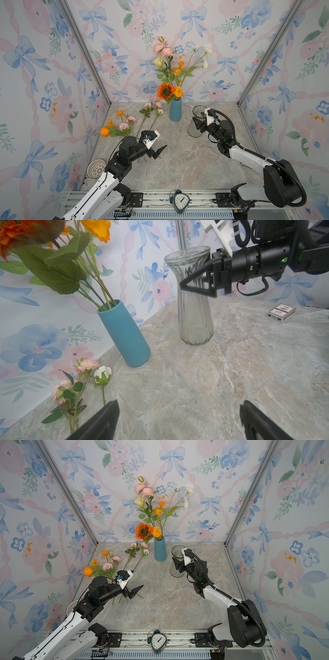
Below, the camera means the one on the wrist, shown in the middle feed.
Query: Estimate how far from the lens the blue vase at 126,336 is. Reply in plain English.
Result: Estimated at 39.6 cm.
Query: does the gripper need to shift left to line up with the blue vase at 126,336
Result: yes
